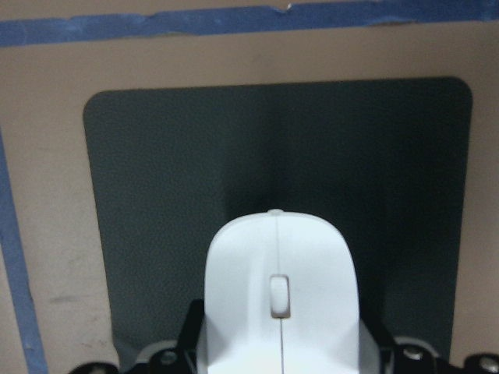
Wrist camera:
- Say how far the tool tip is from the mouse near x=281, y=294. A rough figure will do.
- 1 in
